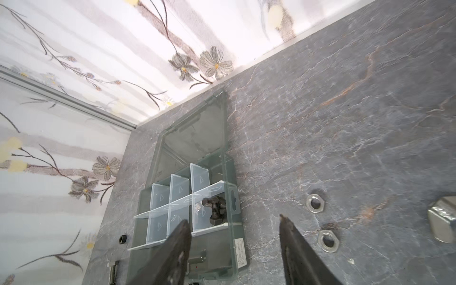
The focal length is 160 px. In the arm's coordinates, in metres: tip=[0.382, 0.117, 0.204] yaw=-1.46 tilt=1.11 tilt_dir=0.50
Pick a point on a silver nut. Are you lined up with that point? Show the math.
Silver nut: pixel (328, 240)
Going straight down, the gripper lands at: (313, 230)
Error right in the image ≈ 0.017 m
Error up in the image ≈ -0.012 m
Image right, in the arm's axes = (cos(yaw), sin(yaw)) = (cos(-1.46), sin(-1.46)) = (0.111, -0.994)
Image up, in the arm's axes = (-sin(yaw), cos(yaw)) = (0.994, 0.111)
Move = error right · image right + error up · image up = 0.017 · (0.111, -0.994) + (-0.012) · (0.994, 0.111) = (-0.010, -0.018) m
New position = tip + move = (0.382, 0.117) + (-0.010, -0.018) = (0.372, 0.099) m
Distance to move = √((-0.010)² + (-0.018)²) = 0.021 m
Lined up (within 0.02 m)? 0.021 ≥ 0.02, so no
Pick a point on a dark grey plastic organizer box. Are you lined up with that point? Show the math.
Dark grey plastic organizer box: pixel (192, 172)
Going straight down, the gripper lands at: (313, 230)
Error right in the image ≈ -0.202 m
Error up in the image ≈ 0.102 m
Image right, in the arm's axes = (cos(yaw), sin(yaw)) = (cos(-1.46), sin(-1.46)) = (0.111, -0.994)
Image up, in the arm's axes = (-sin(yaw), cos(yaw)) = (0.994, 0.111)
Move = error right · image right + error up · image up = -0.202 · (0.111, -0.994) + 0.102 · (0.994, 0.111) = (0.079, 0.212) m
New position = tip + move = (0.382, 0.117) + (0.079, 0.212) = (0.461, 0.329) m
Distance to move = √(0.079² + 0.212²) = 0.226 m
Lined up (within 0.02 m)? 0.226 ≥ 0.02, so no
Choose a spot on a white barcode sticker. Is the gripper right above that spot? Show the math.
White barcode sticker: pixel (239, 249)
Going straight down, the gripper lands at: (313, 230)
Error right in the image ≈ -0.107 m
Error up in the image ≈ -0.024 m
Image right, in the arm's axes = (cos(yaw), sin(yaw)) = (cos(-1.46), sin(-1.46)) = (0.111, -0.994)
Image up, in the arm's axes = (-sin(yaw), cos(yaw)) = (0.994, 0.111)
Move = error right · image right + error up · image up = -0.107 · (0.111, -0.994) + (-0.024) · (0.994, 0.111) = (-0.036, 0.104) m
New position = tip + move = (0.382, 0.117) + (-0.036, 0.104) = (0.346, 0.221) m
Distance to move = √((-0.036)² + 0.104²) = 0.110 m
Lined up (within 0.02 m)? 0.110 ≥ 0.02, so no
